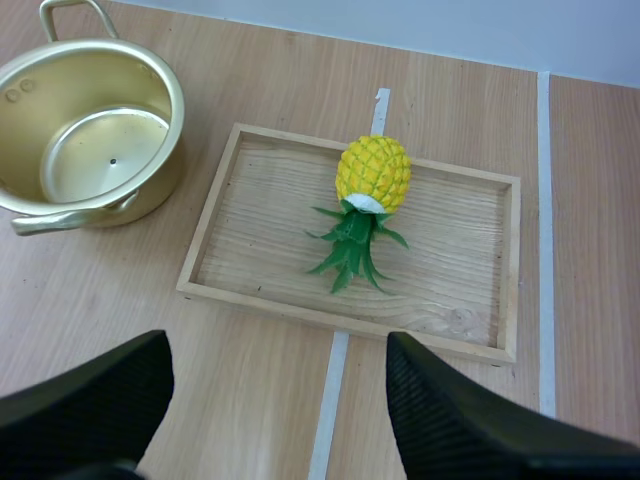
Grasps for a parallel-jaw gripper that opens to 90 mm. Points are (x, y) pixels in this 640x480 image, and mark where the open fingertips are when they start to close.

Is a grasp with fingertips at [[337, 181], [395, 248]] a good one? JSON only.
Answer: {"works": false, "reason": "slips"}

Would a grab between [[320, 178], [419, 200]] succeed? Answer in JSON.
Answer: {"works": true}

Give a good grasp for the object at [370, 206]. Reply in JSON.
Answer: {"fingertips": [[319, 199], [408, 223]]}

